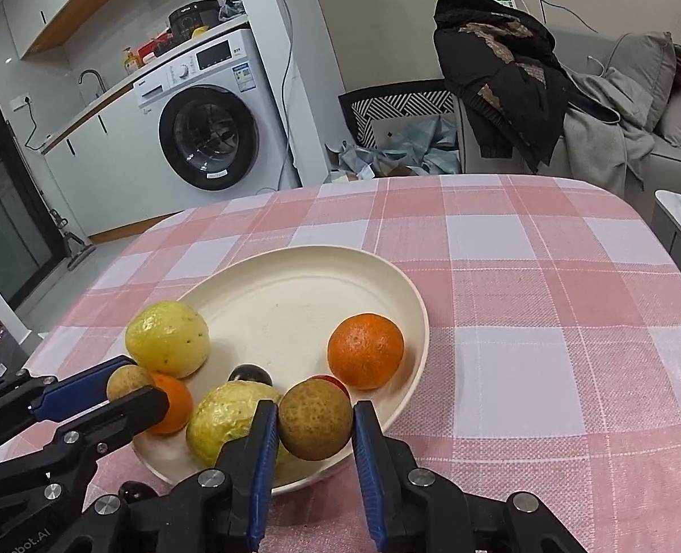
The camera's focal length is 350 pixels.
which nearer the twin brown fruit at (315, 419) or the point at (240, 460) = the point at (240, 460)
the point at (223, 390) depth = 0.150 meters
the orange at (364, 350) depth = 0.176 meters
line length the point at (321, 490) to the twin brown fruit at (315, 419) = 0.074 meters
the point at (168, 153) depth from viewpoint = 1.456 meters
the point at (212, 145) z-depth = 1.606 meters
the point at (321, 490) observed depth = 0.147 meters
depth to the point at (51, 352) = 0.315 meters
